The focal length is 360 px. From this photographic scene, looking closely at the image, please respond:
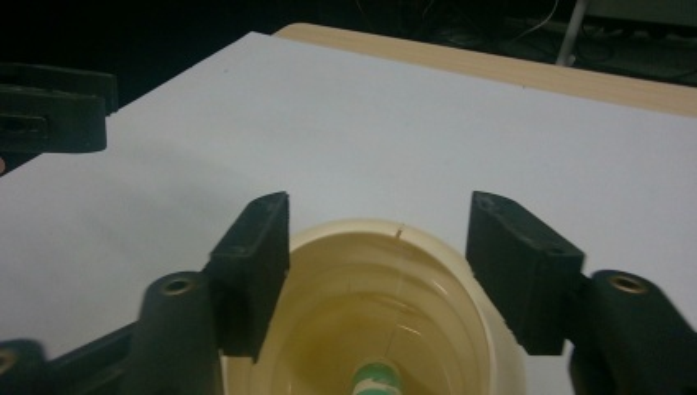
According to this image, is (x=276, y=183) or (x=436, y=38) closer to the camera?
(x=276, y=183)

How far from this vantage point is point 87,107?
13.9 centimetres

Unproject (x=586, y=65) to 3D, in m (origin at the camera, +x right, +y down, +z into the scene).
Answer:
(1.023, -0.567, 1.523)

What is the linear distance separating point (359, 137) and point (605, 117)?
223 millimetres

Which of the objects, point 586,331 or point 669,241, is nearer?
point 586,331

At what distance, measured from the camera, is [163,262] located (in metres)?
0.261

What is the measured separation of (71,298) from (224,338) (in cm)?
24.5

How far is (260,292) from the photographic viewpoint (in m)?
0.075

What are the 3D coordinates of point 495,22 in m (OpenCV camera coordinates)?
(0.652, -0.771, 1.568)

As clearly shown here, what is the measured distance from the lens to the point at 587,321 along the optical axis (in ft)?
0.203

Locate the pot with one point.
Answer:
[373,328]

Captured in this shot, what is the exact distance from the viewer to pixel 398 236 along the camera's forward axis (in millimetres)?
141

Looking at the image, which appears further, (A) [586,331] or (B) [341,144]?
(B) [341,144]

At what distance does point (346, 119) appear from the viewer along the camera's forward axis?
361 mm

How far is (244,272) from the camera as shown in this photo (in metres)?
0.069

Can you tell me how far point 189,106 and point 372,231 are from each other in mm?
348

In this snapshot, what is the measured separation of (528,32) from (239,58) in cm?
151.8

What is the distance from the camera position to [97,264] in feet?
0.871
